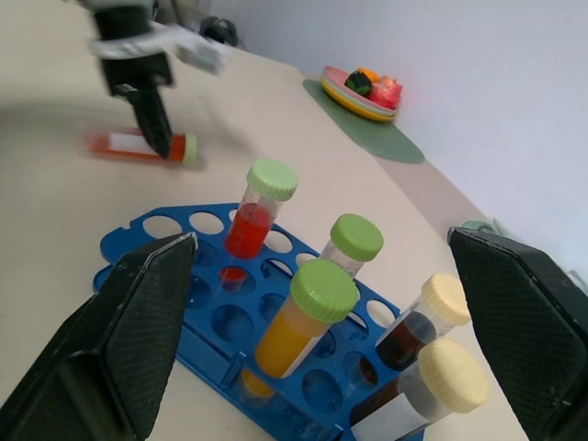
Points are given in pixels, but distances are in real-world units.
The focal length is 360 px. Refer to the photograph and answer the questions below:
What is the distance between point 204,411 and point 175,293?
174 mm

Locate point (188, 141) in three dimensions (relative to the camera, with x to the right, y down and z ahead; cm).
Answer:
(-10.8, -8.2, 39.1)

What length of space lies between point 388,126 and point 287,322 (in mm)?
731

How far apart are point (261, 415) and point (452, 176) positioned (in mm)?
628

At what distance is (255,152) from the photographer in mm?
493

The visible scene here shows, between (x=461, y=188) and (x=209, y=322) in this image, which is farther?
(x=461, y=188)

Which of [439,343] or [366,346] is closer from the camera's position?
[439,343]

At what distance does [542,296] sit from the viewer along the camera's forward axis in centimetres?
6.5

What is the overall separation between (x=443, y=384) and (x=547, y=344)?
4.91 inches

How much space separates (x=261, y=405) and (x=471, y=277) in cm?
18.6

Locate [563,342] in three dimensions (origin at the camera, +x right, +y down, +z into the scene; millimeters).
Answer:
(46, 21, 60)

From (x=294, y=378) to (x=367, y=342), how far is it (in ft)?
0.235

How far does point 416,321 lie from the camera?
9.34 inches

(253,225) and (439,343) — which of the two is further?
(253,225)

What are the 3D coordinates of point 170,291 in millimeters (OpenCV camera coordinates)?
(-27, 16, 81)

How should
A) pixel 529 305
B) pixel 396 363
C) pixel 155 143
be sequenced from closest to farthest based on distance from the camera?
1. pixel 529 305
2. pixel 396 363
3. pixel 155 143

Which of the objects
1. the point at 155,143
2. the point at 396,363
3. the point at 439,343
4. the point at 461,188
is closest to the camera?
the point at 439,343

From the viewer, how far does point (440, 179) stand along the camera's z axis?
2.347 ft

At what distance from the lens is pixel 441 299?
217mm

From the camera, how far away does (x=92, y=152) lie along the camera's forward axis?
0.365 m

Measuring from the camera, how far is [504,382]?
0.076 meters

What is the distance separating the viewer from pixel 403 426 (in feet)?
0.645

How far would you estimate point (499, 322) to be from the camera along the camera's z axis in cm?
7.8
